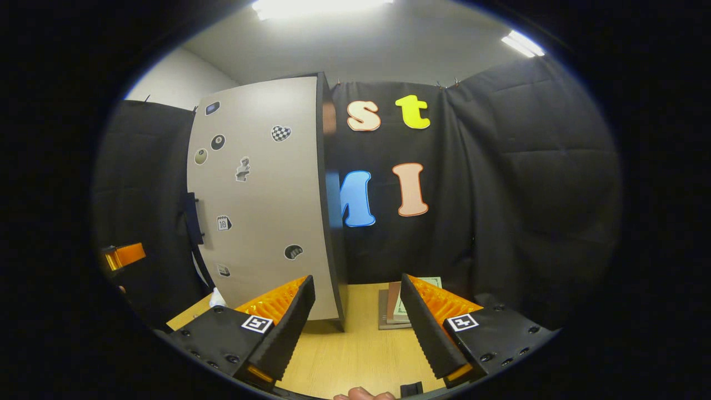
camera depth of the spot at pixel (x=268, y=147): 366 mm.
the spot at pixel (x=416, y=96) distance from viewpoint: 882 mm.
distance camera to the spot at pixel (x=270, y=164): 372 mm.
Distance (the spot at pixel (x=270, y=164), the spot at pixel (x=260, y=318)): 383 mm.
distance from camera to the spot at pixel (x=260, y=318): 66 mm.
